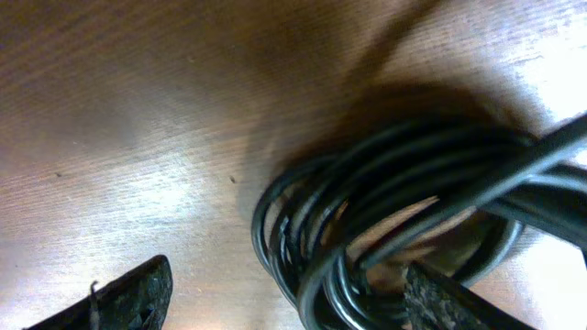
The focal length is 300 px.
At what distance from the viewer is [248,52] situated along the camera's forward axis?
0.303ft

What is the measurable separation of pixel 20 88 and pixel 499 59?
0.172m

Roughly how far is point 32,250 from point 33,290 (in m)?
0.092

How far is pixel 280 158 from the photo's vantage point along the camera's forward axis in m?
0.116

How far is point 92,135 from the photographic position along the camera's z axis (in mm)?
130

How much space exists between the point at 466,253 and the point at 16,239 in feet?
0.953

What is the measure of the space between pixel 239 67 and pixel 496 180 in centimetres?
7.8

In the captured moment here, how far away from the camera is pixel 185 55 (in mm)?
97

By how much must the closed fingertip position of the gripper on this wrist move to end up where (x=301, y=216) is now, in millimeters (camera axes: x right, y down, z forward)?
(4, -15, 18)

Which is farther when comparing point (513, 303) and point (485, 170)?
point (513, 303)

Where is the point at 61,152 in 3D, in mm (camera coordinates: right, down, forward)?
(-110, -6, 142)

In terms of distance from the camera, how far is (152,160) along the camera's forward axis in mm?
132

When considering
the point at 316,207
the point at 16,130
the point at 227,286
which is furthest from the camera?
the point at 227,286

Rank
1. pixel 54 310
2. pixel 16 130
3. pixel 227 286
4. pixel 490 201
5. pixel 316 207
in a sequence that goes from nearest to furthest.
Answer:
pixel 490 201 < pixel 316 207 < pixel 16 130 < pixel 227 286 < pixel 54 310

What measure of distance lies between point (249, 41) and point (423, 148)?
60 millimetres

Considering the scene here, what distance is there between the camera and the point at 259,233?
0.449 ft

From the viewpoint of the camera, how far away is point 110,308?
0.210ft

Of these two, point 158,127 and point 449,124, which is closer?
point 449,124

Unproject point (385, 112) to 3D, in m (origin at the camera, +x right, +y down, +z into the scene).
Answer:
(0.030, -0.017, 0.095)

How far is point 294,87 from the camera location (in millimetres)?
96

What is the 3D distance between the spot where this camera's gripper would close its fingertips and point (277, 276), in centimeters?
4.4

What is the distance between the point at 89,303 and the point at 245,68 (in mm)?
75

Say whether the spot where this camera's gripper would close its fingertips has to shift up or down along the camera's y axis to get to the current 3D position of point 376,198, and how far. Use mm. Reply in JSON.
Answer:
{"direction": "up", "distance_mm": 25}

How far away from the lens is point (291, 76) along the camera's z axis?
0.309 feet

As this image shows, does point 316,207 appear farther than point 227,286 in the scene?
No

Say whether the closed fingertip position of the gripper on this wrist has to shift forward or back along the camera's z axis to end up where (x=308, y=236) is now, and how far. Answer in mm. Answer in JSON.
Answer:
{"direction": "forward", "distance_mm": 22}

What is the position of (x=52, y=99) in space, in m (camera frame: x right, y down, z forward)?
(-0.098, -0.027, 0.122)
